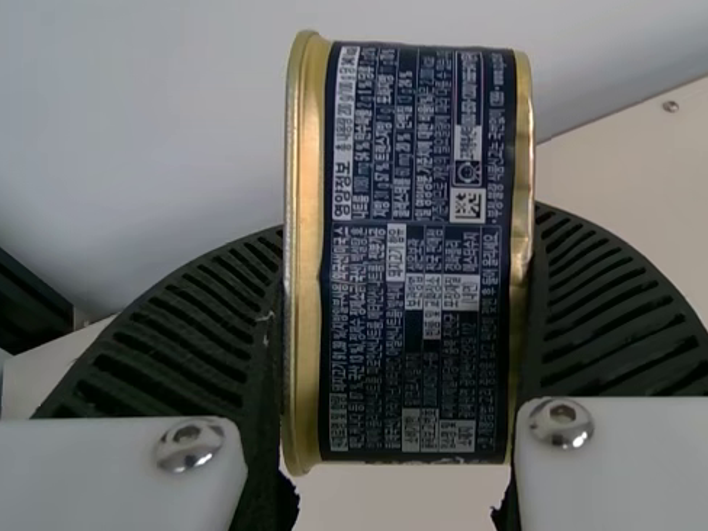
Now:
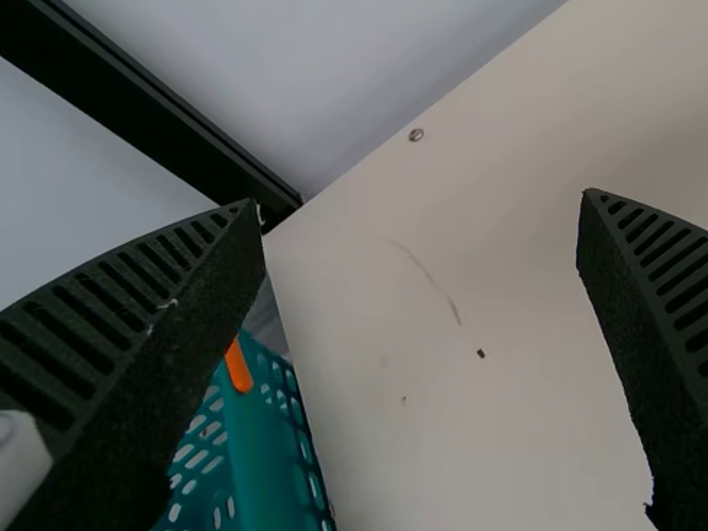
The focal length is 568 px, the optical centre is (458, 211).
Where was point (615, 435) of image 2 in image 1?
out of view
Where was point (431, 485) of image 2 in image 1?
out of view
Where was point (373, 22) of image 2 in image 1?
[209, 158]
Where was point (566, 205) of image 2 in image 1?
hidden
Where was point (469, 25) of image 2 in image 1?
hidden
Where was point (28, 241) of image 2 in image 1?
out of view
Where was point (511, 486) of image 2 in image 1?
out of view
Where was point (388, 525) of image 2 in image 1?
out of view
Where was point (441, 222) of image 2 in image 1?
hidden
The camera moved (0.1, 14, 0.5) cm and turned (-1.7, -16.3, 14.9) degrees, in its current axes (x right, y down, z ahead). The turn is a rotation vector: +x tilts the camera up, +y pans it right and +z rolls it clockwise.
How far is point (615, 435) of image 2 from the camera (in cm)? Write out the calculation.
Same point in image 1: out of view, so can't triangulate
Depth ≈ 30.0 cm
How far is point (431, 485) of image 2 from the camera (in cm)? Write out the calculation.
Same point in image 1: out of view, so can't triangulate
Depth ≈ 33.0 cm
